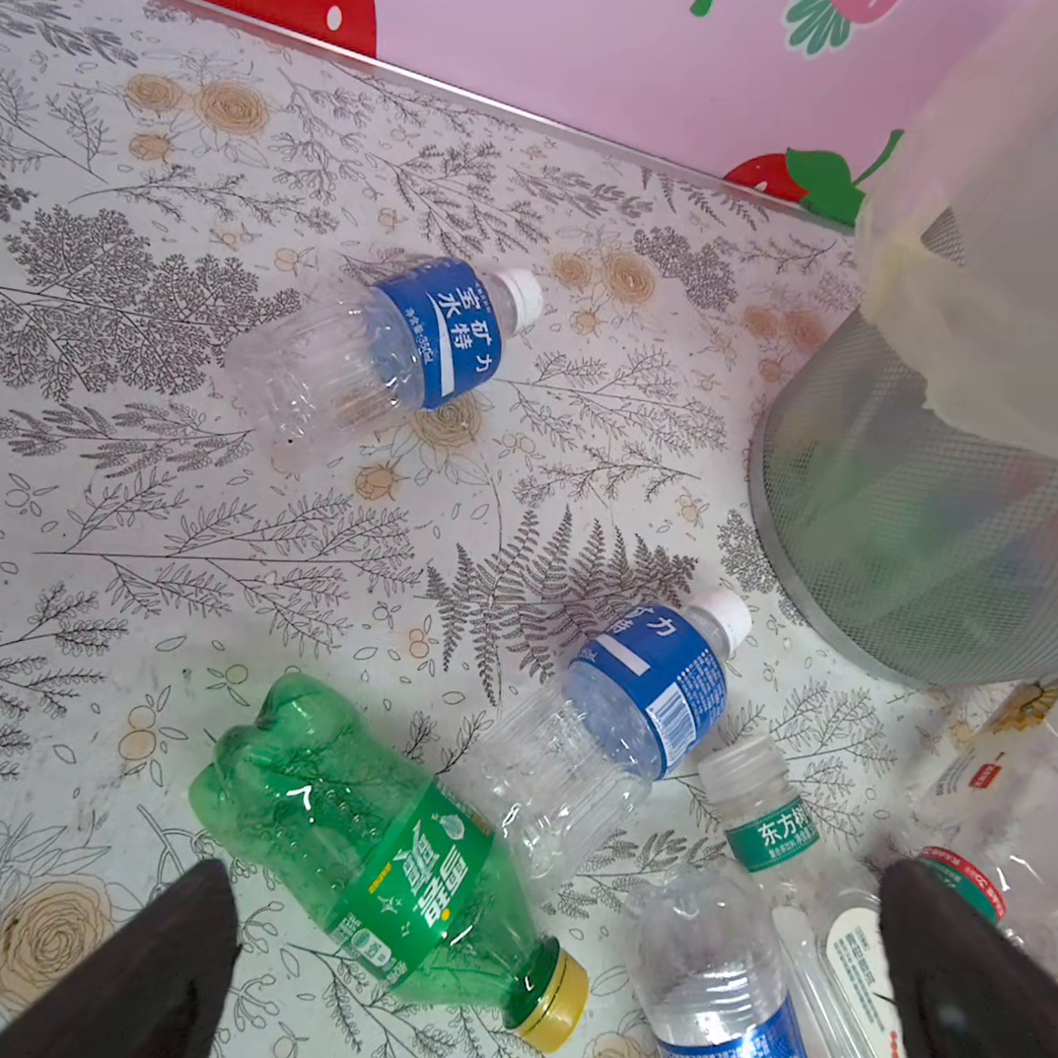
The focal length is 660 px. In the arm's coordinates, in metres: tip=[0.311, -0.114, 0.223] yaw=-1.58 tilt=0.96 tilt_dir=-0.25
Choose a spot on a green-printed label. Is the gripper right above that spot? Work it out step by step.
Green-printed label: pixel (389, 921)
Going straight down, the gripper lands at: (408, 883)
Gap right in the image ≈ -0.004 m
Gap up in the image ≈ -0.011 m
Image right, in the arm's axes = (cos(yaw), sin(yaw)) = (cos(-1.58), sin(-1.58)) = (-0.009, -1.000)
Image up, in the arm's axes = (-sin(yaw), cos(yaw)) = (1.000, -0.009)
Move = gap right × image right + gap up × image up = -0.004 × (-0.009, -1.000) + (-0.011) × (1.000, -0.009) = (-0.011, 0.004) m
Target = tip + move = (0.311, -0.114) + (-0.011, 0.004) = (0.300, -0.110) m
Length of the move = √((-0.011)² + 0.004²) = 0.012 m
Lined up (within 0.02 m)? 0.012 < 0.02, so yes
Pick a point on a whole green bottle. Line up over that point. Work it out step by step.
Whole green bottle: pixel (311, 798)
Going straight down, the gripper lands at: (408, 883)
Gap right in the image ≈ -0.035 m
Gap up in the image ≈ 0.025 m
Image right, in the arm's axes = (cos(yaw), sin(yaw)) = (cos(-1.58), sin(-1.58)) = (-0.009, -1.000)
Image up, in the arm's axes = (-sin(yaw), cos(yaw)) = (1.000, -0.009)
Move = gap right × image right + gap up × image up = -0.035 × (-0.009, -1.000) + 0.025 × (1.000, -0.009) = (0.025, 0.035) m
Target = tip + move = (0.311, -0.114) + (0.025, 0.035) = (0.336, -0.079) m
Length of the move = √(0.025² + 0.035²) = 0.043 m
Lined up to begin with (within 0.02 m)? 0.043 ≥ 0.02, so no
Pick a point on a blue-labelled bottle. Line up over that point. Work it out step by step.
Blue-labelled bottle: pixel (330, 375)
Going straight down, the gripper lands at: (408, 883)
Gap right in the image ≈ -0.052 m
Gap up in the image ≈ 0.183 m
Image right, in the arm's axes = (cos(yaw), sin(yaw)) = (cos(-1.58), sin(-1.58)) = (-0.009, -1.000)
Image up, in the arm's axes = (-sin(yaw), cos(yaw)) = (1.000, -0.009)
Move = gap right × image right + gap up × image up = -0.052 × (-0.009, -1.000) + 0.183 × (1.000, -0.009) = (0.183, 0.050) m
Target = tip + move = (0.311, -0.114) + (0.183, 0.050) = (0.494, -0.064) m
Length of the move = √(0.183² + 0.050²) = 0.190 m
Lined up to begin with (within 0.02 m)? 0.190 ≥ 0.02, so no
